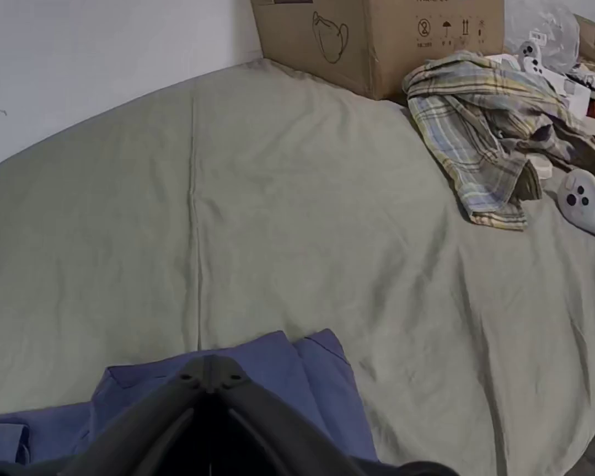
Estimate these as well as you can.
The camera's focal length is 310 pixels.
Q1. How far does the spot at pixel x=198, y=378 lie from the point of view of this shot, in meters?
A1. 0.085

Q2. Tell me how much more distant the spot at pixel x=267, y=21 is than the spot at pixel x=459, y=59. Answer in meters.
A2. 0.382

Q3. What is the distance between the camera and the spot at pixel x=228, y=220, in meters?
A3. 0.364

